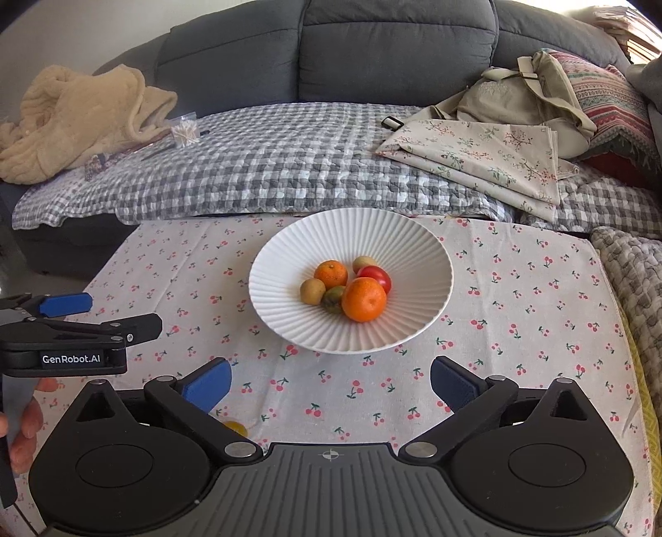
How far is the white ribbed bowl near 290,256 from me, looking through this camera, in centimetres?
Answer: 36.3cm
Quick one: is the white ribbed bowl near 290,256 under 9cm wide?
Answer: no
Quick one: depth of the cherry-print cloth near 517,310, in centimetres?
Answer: 30.3cm
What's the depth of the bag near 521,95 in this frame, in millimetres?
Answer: 493mm
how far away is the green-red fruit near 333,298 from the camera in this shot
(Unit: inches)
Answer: 12.1in
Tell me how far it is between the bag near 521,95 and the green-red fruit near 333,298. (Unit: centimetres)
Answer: 63.5cm
